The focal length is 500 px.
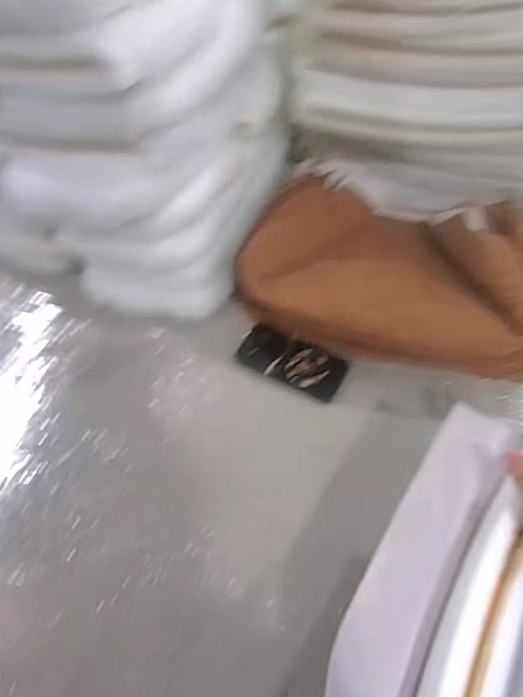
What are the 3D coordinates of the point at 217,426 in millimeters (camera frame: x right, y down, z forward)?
(-62, 114, 723)

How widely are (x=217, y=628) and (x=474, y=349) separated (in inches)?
18.91

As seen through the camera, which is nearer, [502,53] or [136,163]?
[136,163]

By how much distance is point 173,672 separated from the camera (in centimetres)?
56.3

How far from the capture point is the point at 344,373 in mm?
740

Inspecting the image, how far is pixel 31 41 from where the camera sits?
49.1 centimetres

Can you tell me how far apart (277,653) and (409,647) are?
0.21 metres

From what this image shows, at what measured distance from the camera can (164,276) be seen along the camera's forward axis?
0.75 metres

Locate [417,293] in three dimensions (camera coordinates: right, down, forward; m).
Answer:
(0.220, -0.076, 0.692)

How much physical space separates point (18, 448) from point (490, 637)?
2.145 feet

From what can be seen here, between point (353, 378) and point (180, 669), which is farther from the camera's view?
point (353, 378)

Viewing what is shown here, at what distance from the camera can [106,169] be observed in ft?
1.96

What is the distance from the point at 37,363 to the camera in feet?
2.69

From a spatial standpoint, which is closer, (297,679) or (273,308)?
(297,679)

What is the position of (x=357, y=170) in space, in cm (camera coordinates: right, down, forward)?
(16.5, -29.8, 85.2)

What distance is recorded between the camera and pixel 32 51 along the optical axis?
497 mm

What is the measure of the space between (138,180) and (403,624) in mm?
555

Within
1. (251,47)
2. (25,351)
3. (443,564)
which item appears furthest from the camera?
(25,351)

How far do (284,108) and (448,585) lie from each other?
740mm

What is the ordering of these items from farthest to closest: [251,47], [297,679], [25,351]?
[25,351] → [251,47] → [297,679]

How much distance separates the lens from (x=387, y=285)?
0.71m

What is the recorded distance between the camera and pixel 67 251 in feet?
2.63

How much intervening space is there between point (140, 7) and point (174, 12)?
0.06 meters
